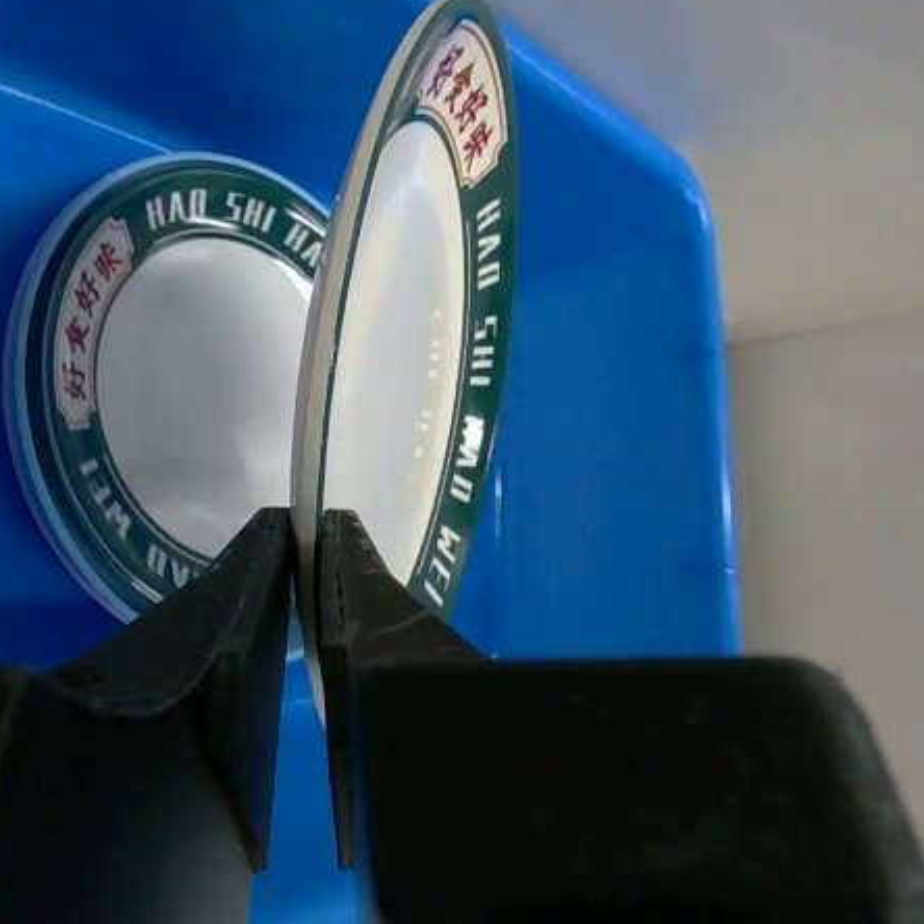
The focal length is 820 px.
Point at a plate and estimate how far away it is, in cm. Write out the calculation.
Location: (163, 298)
Edges: (117, 617), (185, 154)
Size in pixels = √((185 − 117)² + (617 − 154)²) = 468 px
Actual size ≈ 16.6 cm
Depth = focal length × actual size / size in pixels = 820 × 16.6 / 468 = 29.1 cm
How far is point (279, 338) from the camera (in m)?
0.331
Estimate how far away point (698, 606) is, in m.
0.403
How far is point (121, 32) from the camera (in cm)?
27.9
